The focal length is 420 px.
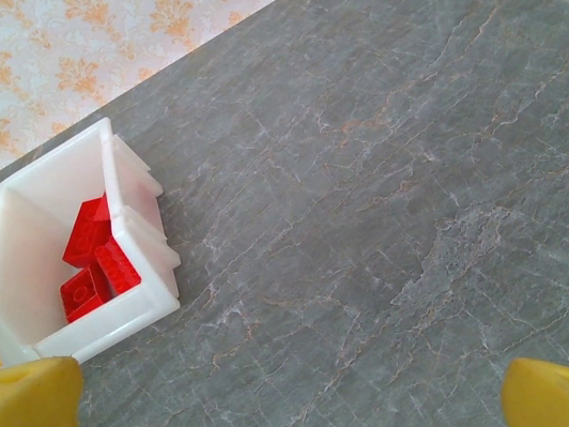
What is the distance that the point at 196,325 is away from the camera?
312 millimetres

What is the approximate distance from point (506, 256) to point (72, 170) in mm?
361

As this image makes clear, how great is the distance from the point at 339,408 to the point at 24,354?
22.8cm

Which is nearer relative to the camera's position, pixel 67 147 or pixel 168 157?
pixel 67 147

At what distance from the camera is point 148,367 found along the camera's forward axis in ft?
1.013

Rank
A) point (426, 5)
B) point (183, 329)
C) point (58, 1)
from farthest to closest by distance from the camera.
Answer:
point (58, 1)
point (426, 5)
point (183, 329)

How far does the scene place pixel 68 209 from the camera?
15.88 inches

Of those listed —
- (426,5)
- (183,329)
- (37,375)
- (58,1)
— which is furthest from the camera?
(58,1)

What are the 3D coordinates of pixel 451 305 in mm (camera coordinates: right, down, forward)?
(101, 56, 248)

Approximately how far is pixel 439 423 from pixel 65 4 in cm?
55.4

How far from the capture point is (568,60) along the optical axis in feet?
1.017

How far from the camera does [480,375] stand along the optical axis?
0.731 ft

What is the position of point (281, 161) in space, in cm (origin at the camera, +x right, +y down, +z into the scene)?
(-0.2, -4.6, 37.0)

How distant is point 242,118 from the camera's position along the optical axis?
423 mm

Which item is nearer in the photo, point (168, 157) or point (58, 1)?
point (168, 157)

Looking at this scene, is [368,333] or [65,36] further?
[65,36]

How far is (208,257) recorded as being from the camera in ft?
1.127

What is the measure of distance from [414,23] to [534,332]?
304mm

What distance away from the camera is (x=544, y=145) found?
0.920 feet

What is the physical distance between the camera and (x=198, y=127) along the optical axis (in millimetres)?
443

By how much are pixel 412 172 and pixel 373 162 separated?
0.109 ft

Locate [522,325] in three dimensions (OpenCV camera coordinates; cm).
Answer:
(13.3, 6.3, 22.8)

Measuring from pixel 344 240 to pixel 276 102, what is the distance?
0.591ft
